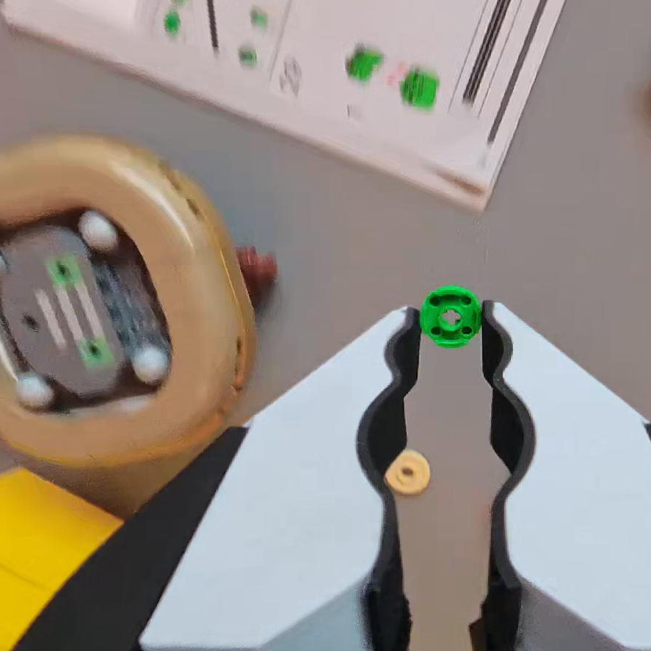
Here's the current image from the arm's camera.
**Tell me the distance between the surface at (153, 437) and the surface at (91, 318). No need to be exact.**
About 4 cm

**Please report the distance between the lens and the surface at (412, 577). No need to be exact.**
About 24 cm

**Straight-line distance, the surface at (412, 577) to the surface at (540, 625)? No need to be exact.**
About 19 cm

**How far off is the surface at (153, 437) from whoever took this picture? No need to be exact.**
About 19 cm

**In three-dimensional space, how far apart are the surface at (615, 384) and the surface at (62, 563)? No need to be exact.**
About 21 cm

